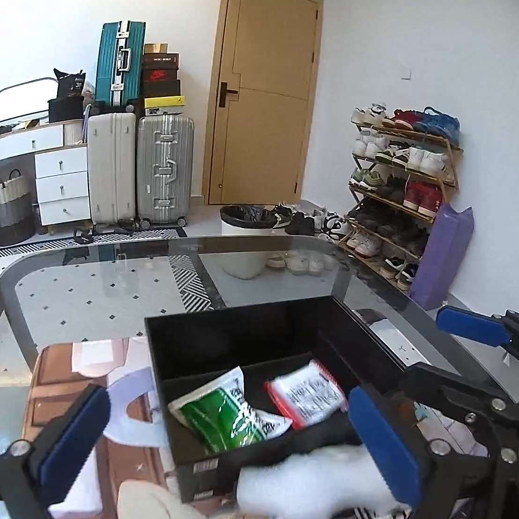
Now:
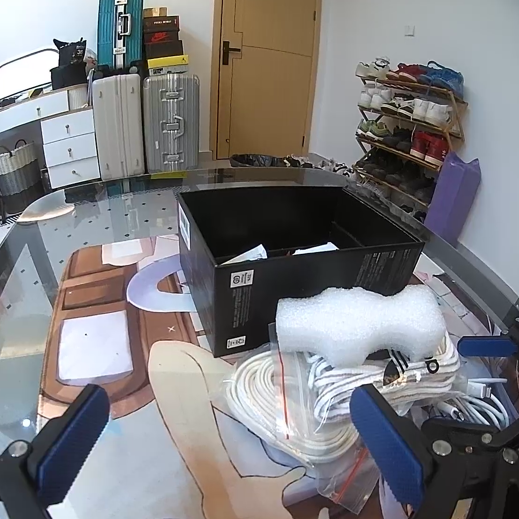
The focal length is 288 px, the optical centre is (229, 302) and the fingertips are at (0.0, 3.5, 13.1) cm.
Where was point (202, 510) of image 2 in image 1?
out of view
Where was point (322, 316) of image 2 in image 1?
[282, 488]
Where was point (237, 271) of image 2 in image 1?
[200, 461]
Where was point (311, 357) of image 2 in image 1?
out of view
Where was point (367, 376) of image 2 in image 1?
out of view
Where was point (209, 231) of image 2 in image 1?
[179, 358]
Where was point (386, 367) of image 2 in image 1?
out of view
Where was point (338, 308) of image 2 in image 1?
[299, 479]
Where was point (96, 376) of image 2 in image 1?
[67, 510]
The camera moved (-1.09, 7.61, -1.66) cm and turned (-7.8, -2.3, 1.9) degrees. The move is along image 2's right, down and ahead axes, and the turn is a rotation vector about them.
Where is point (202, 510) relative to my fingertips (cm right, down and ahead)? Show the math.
Match in image 1: out of view, so can't triangulate
Depth ≈ 11.6 cm
Right of the camera ≈ -1.4 cm
Down from the camera ≈ 10.4 cm
From the fingertips = (right, down, depth) − fingertips = (-1.4, 10.4, 11.6) − (0.0, 3.5, 13.1) = (-1.4, 6.9, -1.5) cm
Is that point where the fingertips would close? no
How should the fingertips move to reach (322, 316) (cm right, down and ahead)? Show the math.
Match in image 1: (282, 488)
Lens distortion: too large to triangulate
Depth ≈ 14.3 cm
Right of the camera ≈ 4.8 cm
Down from the camera ≈ 0.8 cm
From the fingertips = (right, down, depth) − fingertips = (4.8, 0.8, 14.3) − (0.0, 3.5, 13.1) = (4.8, -2.7, 1.2) cm
Is that point where the fingertips would close? no
